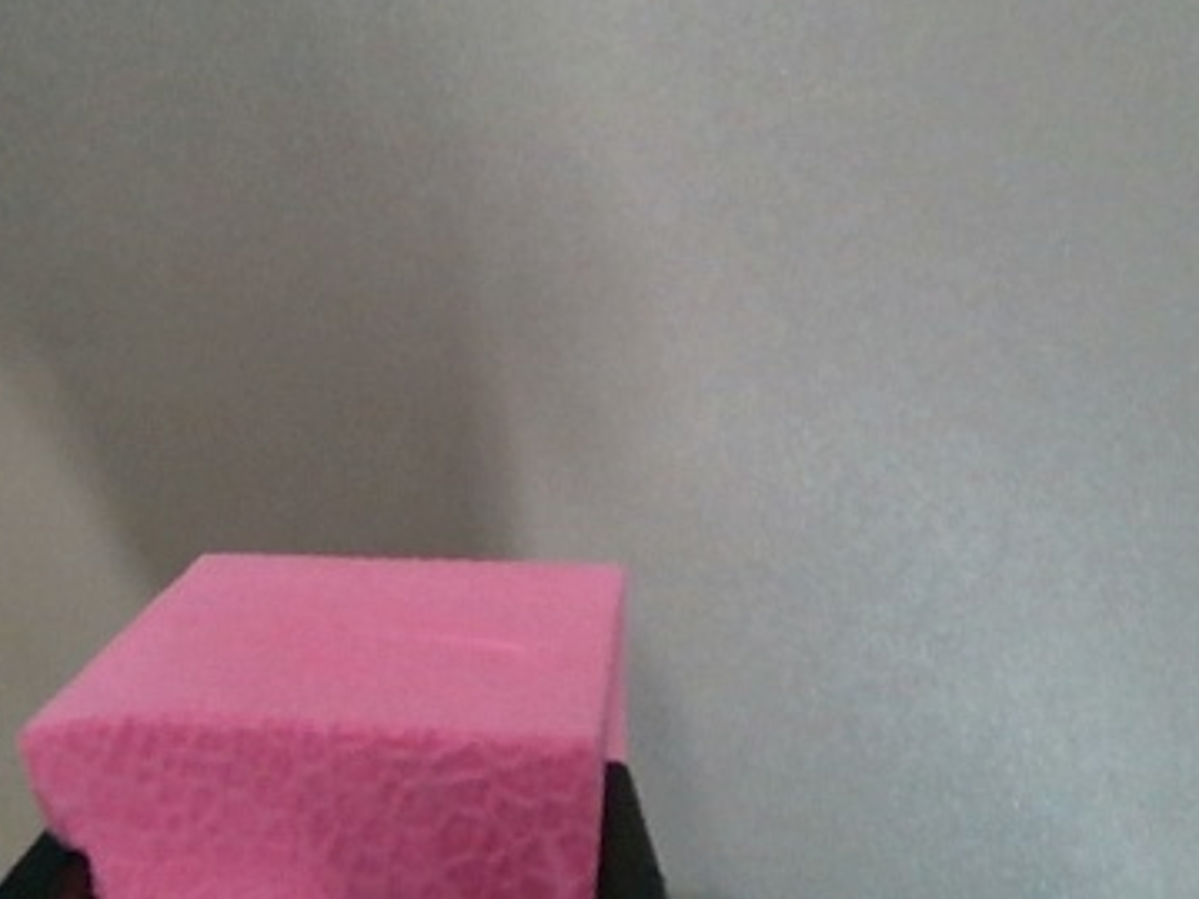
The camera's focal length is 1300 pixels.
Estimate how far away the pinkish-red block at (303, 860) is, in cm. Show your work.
Actual size: about 5.1 cm
Edges: (91, 860), (596, 860)
Size in pixels = 596 - 91 = 505 px
Distance = focal length * actual size / size in pixels = 1300 * 5.1 / 505 = 13.1 cm
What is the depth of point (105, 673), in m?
0.135
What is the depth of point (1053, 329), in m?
0.214
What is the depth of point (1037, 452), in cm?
21.8
